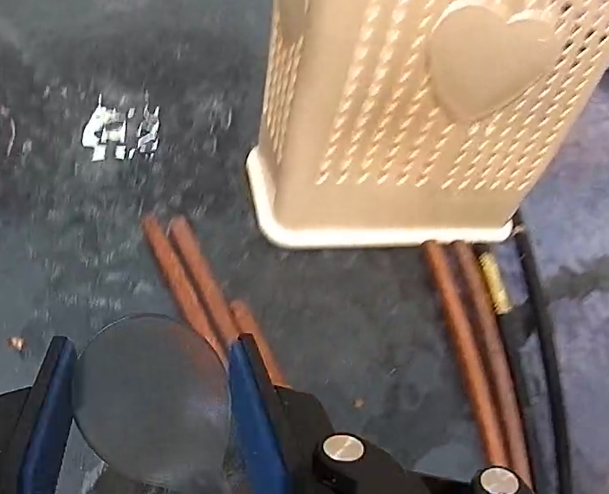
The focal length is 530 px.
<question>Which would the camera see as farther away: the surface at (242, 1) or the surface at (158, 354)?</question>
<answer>The surface at (242, 1)</answer>
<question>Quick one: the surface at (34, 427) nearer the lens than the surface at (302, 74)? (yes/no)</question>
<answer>Yes</answer>
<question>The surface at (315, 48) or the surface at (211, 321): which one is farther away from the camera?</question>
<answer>The surface at (211, 321)</answer>
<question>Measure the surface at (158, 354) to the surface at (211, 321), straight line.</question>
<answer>0.080 metres</answer>
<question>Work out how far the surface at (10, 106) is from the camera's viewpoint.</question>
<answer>0.252 metres</answer>
